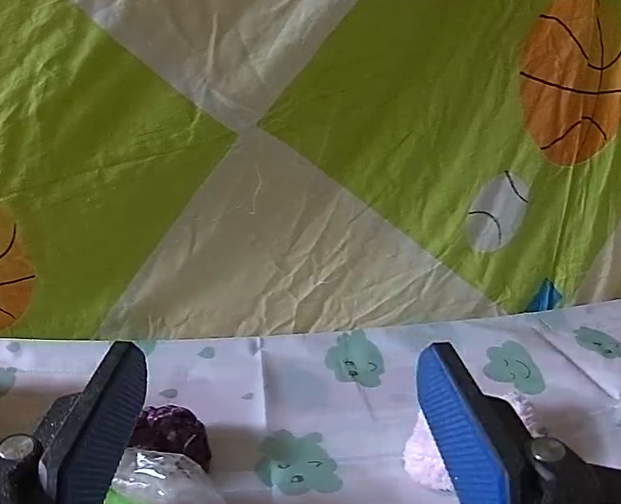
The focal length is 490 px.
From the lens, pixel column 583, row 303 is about 17 inches away.
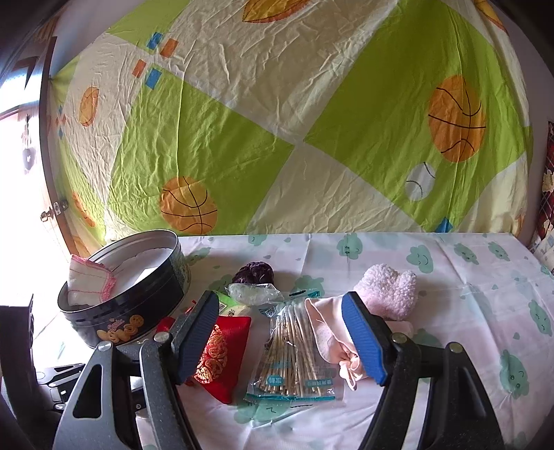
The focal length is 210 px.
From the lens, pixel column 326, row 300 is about 7 inches away.
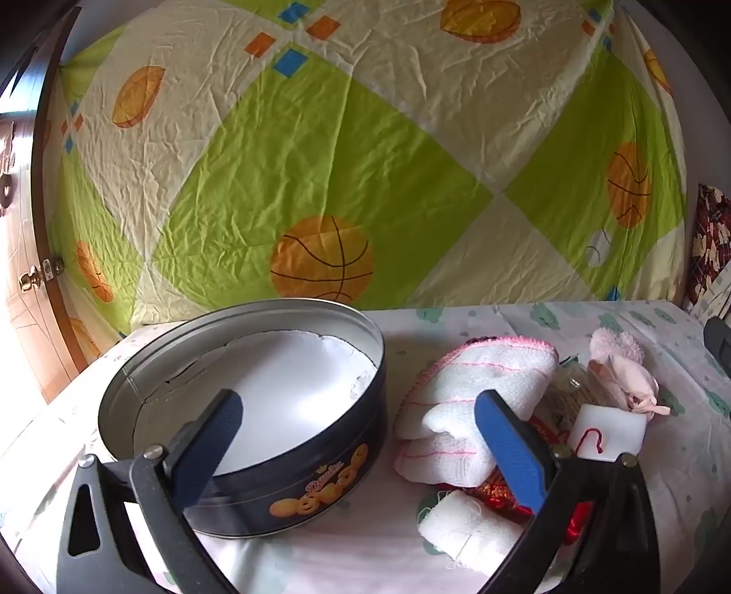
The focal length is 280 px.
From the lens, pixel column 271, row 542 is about 5 inches away.
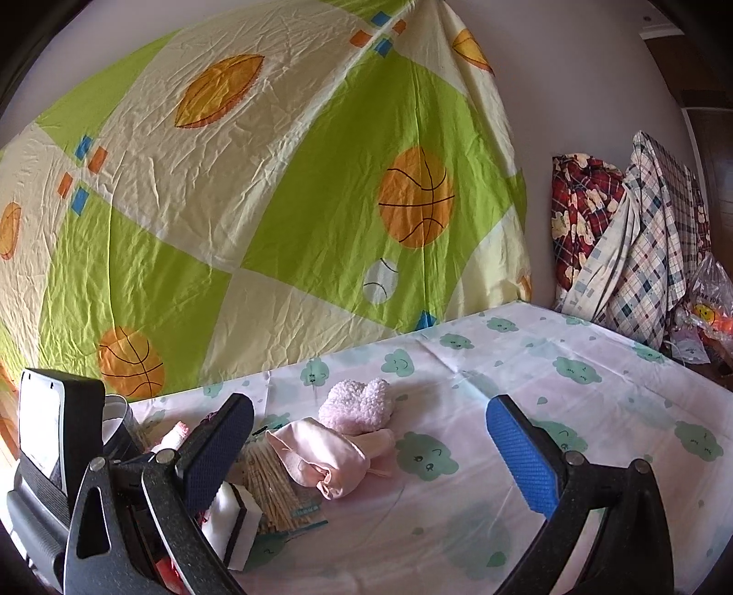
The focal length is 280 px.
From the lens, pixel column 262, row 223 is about 14 inches away.
